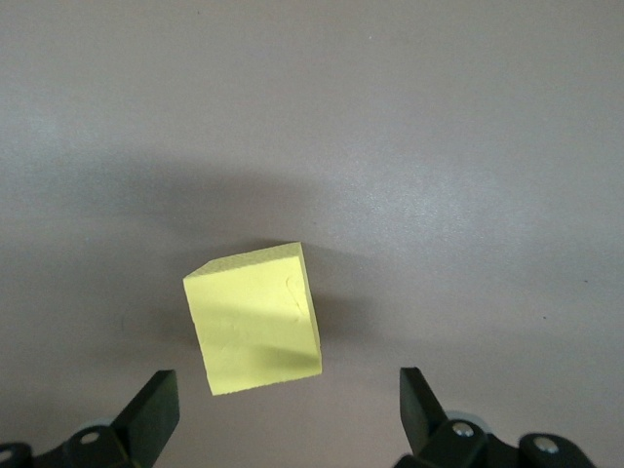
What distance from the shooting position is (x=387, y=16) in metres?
0.23

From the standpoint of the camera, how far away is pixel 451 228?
0.809 feet

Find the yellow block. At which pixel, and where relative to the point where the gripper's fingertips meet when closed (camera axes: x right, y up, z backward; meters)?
[254,318], offset (-0.019, 0.018, -0.024)

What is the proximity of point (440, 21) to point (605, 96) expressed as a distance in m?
0.12

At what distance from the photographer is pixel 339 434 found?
0.26 meters

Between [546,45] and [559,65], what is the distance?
1.5 centimetres

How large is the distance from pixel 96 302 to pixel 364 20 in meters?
0.25

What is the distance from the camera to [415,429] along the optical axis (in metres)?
0.12

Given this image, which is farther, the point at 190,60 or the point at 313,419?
the point at 313,419

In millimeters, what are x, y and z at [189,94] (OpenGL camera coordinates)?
(-79, 89, -237)

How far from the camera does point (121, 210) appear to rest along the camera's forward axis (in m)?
0.24

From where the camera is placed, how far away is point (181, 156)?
24.0cm

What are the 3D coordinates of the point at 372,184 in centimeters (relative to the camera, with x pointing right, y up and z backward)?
(3.8, 3.3, -24.3)

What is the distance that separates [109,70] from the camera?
23.5cm

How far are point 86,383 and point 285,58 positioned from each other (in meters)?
0.25

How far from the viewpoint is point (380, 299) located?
0.25m
